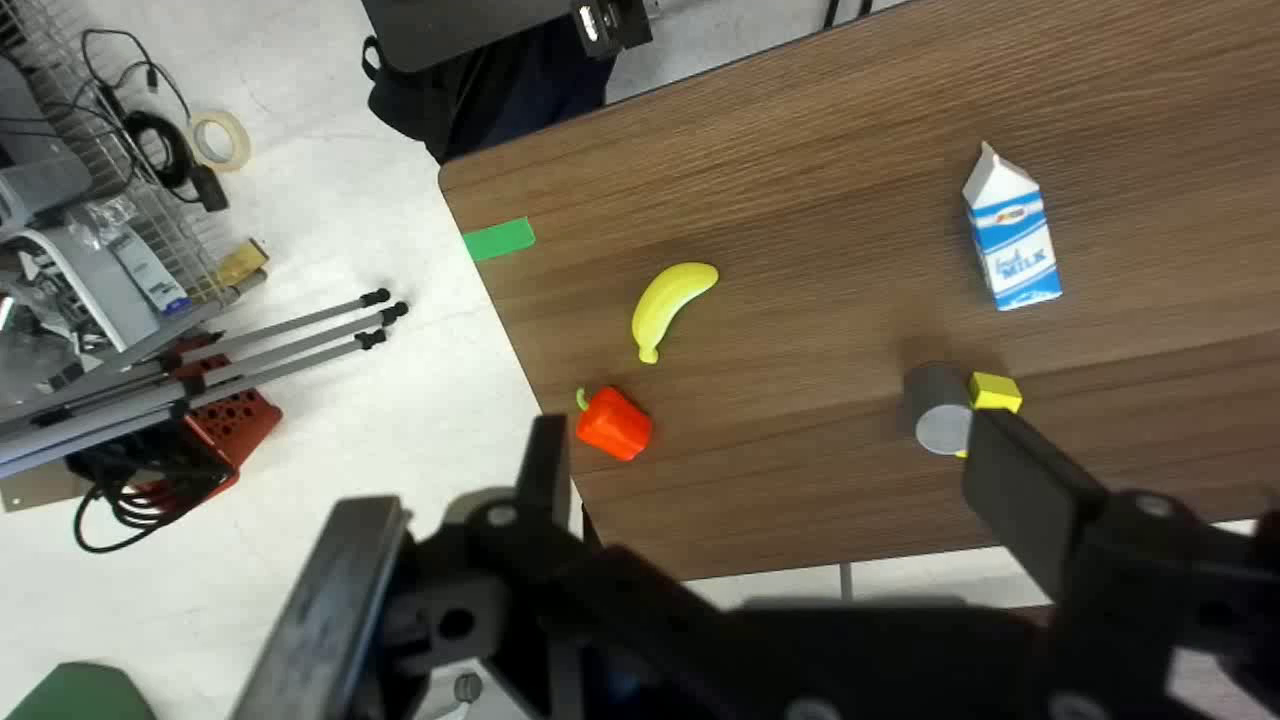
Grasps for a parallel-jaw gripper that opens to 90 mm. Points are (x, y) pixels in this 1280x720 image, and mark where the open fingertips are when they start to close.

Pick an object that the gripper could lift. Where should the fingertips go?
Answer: [[637, 280], [688, 316]]

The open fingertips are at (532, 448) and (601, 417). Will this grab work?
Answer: No

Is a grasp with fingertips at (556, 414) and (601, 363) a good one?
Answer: No

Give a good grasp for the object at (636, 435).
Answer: [[580, 435], [652, 401]]

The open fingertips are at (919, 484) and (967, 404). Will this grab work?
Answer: No

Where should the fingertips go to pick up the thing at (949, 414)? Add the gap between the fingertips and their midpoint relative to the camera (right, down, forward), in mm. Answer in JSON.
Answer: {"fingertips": [[884, 391], [980, 425]], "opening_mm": 75, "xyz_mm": [216, 34, 548]}

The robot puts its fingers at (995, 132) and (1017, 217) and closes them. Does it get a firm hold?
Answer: No

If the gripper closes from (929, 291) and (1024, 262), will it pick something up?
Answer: No

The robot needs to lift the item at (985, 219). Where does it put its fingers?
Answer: [[953, 240], [1051, 208]]

